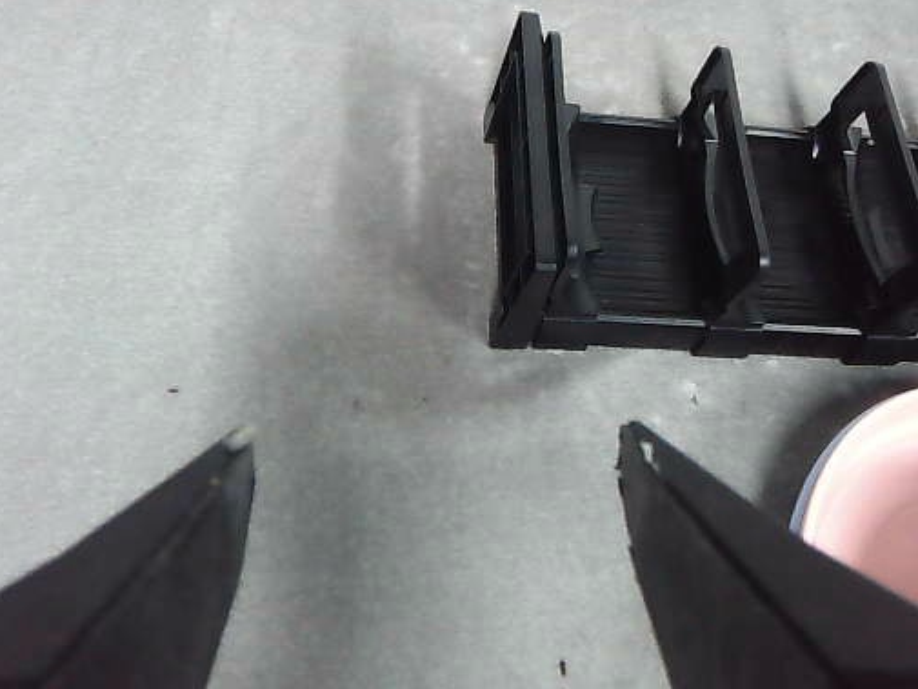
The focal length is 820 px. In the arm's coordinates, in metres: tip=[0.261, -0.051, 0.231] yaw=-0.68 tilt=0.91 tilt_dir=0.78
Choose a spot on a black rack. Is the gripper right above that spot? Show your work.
Black rack: pixel (717, 244)
Where the gripper would land: (368, 633)
Gap right in the image ≈ 0.140 m
Gap up in the image ≈ 0.148 m
Image right, in the arm's axes = (cos(yaw), sin(yaw)) = (cos(-0.68), sin(-0.68)) = (0.778, -0.629)
Image up, in the arm's axes = (-sin(yaw), cos(yaw)) = (0.629, 0.778)
Move = gap right × image right + gap up × image up = 0.140 × (0.778, -0.629) + 0.148 × (0.629, 0.778) = (0.202, 0.027) m
New position = tip + move = (0.261, -0.051) + (0.202, 0.027) = (0.463, -0.024) m
Distance to move = √(0.202² + 0.027²) = 0.204 m
Lined up (within 0.02 m)? 0.204 ≥ 0.02, so no
